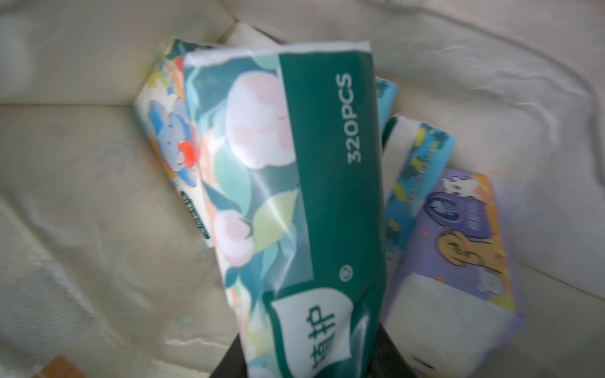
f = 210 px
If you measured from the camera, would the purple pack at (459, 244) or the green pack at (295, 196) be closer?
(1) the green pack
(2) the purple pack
1
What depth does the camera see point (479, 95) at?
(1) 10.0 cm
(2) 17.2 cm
2
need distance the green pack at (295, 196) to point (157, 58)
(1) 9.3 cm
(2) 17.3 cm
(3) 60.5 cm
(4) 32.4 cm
2
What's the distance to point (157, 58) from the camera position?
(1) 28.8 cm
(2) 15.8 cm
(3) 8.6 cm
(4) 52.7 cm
2
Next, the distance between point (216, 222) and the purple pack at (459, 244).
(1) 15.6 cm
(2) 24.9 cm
1
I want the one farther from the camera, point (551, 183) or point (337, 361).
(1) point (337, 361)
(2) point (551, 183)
2
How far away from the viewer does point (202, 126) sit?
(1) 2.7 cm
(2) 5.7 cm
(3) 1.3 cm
2
